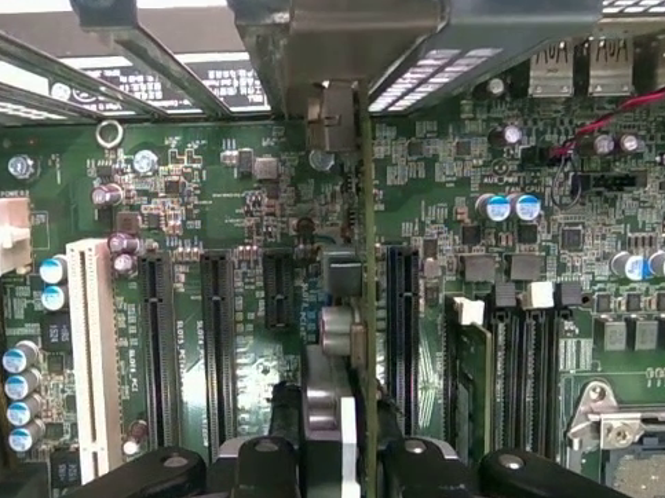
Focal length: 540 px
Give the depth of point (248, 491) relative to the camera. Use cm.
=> 8.8cm.
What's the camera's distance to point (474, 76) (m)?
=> 0.110m.
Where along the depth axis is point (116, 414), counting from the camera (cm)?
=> 17.9cm.
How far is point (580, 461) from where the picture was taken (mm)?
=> 195mm.
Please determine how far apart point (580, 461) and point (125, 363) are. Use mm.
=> 159mm.
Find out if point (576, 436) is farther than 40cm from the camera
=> No.
